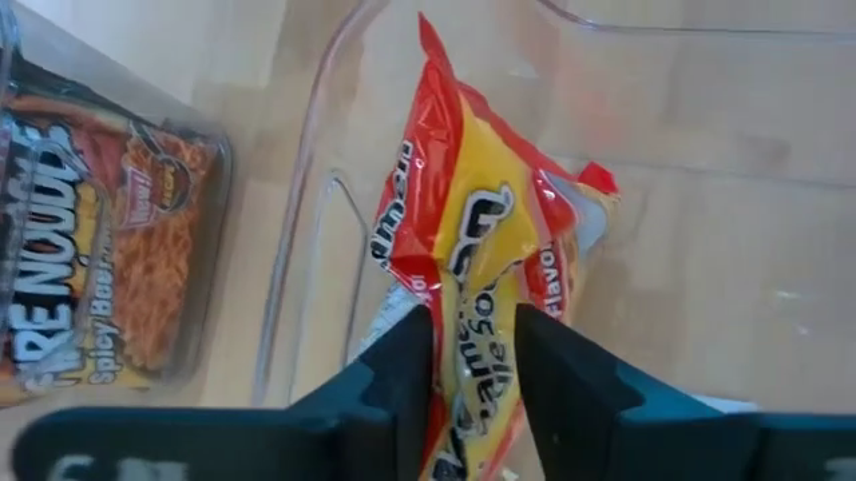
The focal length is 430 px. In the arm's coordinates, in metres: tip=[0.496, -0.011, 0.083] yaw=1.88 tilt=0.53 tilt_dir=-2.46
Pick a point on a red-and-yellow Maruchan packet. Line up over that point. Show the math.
Red-and-yellow Maruchan packet: pixel (479, 199)
Where the gripper would land: (471, 320)
Gap right in the image ≈ 0.004 m
Gap up in the image ≈ 0.028 m
Image right, in the arm's axes = (cos(yaw), sin(yaw)) = (cos(1.88), sin(1.88)) = (-0.304, 0.953)
Image up, in the arm's axes = (-sin(yaw), cos(yaw)) = (-0.953, -0.304)
Move = gap right * image right + gap up * image up = 0.004 * (-0.304, 0.953) + 0.028 * (-0.953, -0.304) = (-0.028, -0.005) m
Target = tip + move = (0.496, -0.011) + (-0.028, -0.005) = (0.468, -0.016) m
Length of the move = sqrt((-0.028)^2 + (-0.005)^2) = 0.028 m
Lined up already (within 0.02 m)? 0.028 >= 0.02, so no
